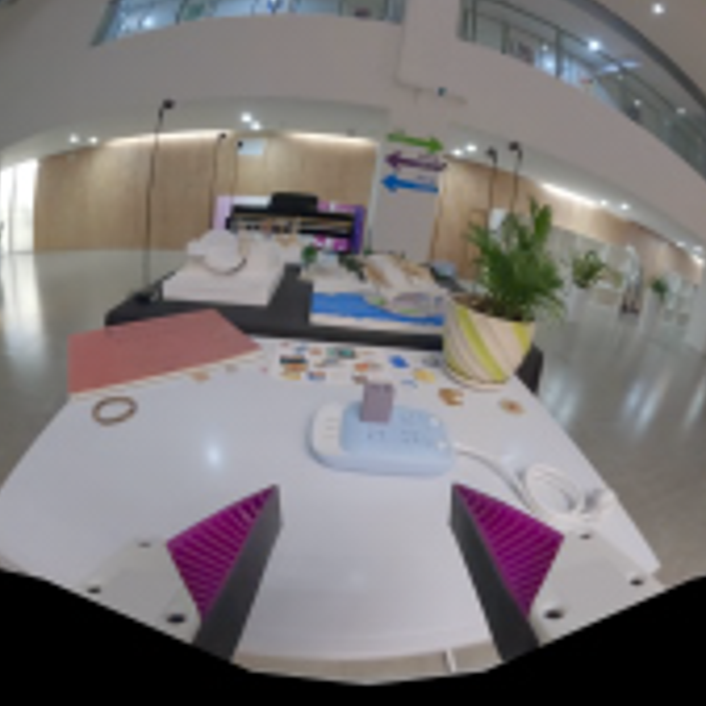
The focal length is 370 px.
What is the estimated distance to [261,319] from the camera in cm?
91.6

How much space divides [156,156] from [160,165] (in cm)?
18.6

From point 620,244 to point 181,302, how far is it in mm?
7623

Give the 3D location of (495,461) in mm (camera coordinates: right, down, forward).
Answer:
(195, 150, 463)

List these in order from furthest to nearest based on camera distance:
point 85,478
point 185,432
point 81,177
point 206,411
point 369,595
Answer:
point 81,177, point 206,411, point 185,432, point 85,478, point 369,595

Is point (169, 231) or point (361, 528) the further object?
point (169, 231)

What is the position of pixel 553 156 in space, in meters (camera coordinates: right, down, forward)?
(2.335, -2.327, 3.357)

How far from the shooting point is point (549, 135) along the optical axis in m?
3.181

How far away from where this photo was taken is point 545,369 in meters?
2.902

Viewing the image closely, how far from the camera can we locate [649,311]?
183.52 inches

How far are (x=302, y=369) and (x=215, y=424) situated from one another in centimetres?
21.8

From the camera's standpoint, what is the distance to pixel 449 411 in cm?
58.3

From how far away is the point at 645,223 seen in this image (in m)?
4.829

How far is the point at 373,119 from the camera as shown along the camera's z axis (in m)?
3.507

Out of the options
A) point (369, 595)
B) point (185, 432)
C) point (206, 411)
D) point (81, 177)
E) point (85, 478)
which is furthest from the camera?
point (81, 177)

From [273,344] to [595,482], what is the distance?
637 mm

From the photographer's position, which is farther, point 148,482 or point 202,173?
point 202,173

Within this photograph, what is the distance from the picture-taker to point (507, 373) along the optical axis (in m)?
0.635

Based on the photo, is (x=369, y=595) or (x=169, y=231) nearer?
(x=369, y=595)

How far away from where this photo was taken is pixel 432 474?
0.426 meters

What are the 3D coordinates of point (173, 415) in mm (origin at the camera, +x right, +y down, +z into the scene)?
(-256, 88, 469)

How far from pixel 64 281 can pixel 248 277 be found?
4305mm

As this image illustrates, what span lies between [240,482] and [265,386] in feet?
0.734
